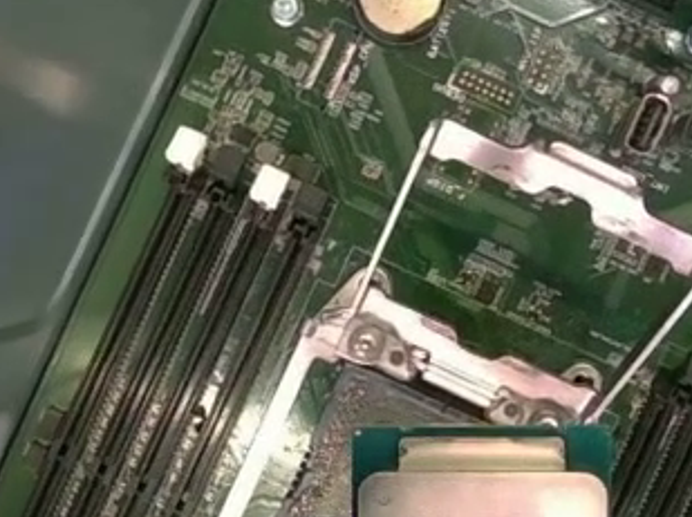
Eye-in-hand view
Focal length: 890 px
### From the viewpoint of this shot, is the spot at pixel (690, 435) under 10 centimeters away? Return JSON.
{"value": false}

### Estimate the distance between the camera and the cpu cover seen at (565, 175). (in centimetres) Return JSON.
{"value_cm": 20.8}

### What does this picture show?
It shows a close-up of a computer motherboard with an open processor socket, memory slots and a processor chip held near the socket.

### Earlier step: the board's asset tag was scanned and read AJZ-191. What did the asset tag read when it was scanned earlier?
The asset tag read AJZ-191.

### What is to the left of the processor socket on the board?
A row of memory slots

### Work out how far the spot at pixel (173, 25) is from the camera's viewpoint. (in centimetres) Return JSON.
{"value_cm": 20.7}

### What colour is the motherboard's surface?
Green

